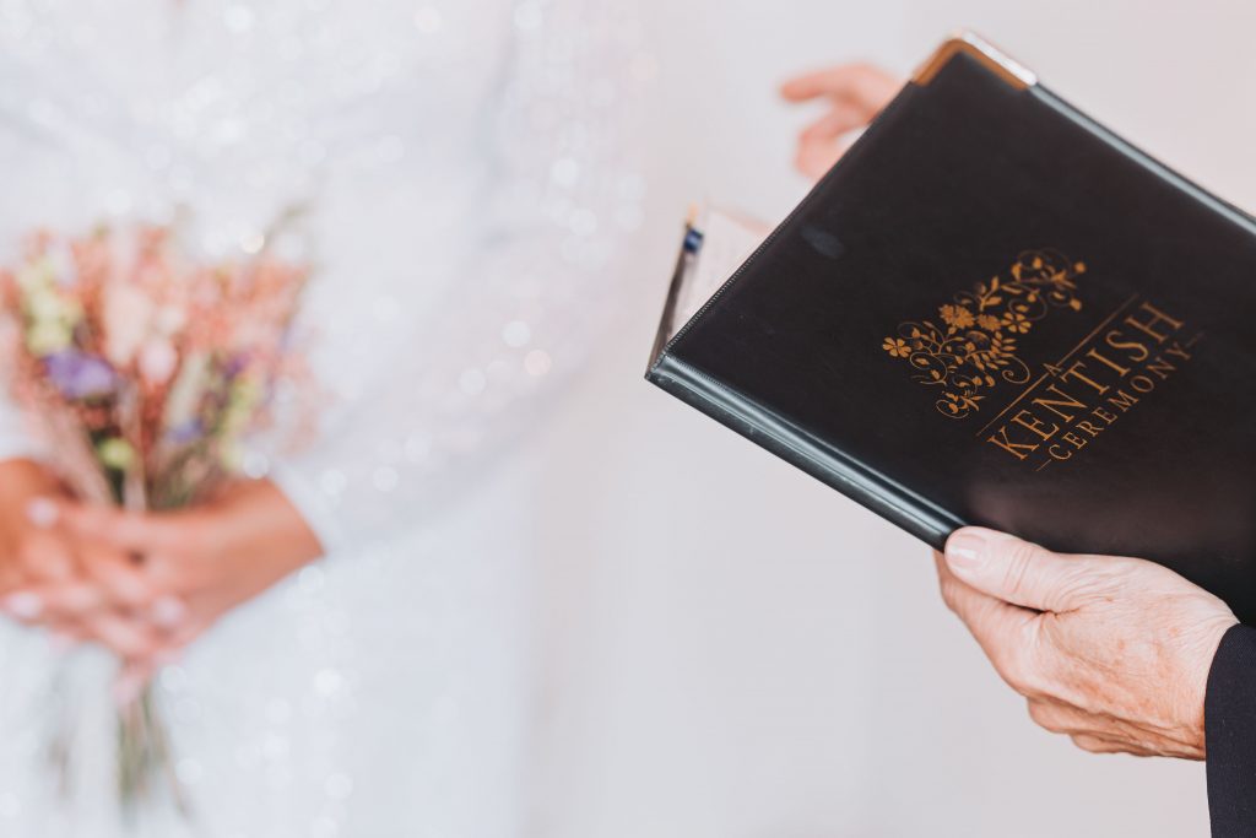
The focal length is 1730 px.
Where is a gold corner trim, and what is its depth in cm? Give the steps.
Location: (981, 55)
Endpoints: (931, 57), (1033, 71)
Size in the image = √((1033 − 931)² + (71 − 57)²) = 103 px
Actual size ≈ 4.6 cm
Depth = focal length × actual size / size in the image = 1730 × 4.6 / 103 = 77.3 cm
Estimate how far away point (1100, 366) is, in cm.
88.2
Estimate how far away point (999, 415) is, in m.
0.930
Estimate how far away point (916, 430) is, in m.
0.957
